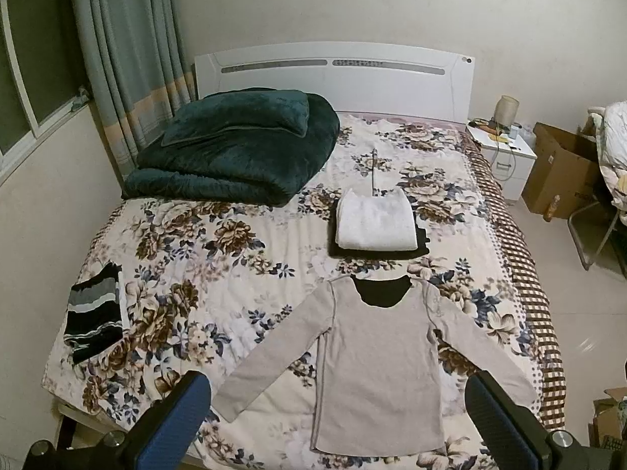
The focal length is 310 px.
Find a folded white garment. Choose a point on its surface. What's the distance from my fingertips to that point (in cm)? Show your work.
Where the fingertips would meet: pixel (335, 361), depth ≈ 13.1 cm
Folded white garment: pixel (375, 221), depth ≈ 91.2 cm
Ahead = object depth - fingertip depth = 91.2 - 13.1 = 78.1 cm
Right of the fingertips ≈ 11.7 cm
Down from the fingertips ≈ -21.4 cm
Straight-line distance = √(ahead² + right² + down²) = √(78.1² + 11.7² + (-21.4)²) = 81.8 cm
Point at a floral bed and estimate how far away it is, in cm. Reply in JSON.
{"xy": [193, 263], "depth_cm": 89.5}
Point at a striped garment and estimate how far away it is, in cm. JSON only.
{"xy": [95, 313], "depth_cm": 72.5}
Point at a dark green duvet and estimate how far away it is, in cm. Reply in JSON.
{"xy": [238, 147], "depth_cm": 105.0}
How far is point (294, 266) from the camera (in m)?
0.903
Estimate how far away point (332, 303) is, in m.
0.828
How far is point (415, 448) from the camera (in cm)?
60.7
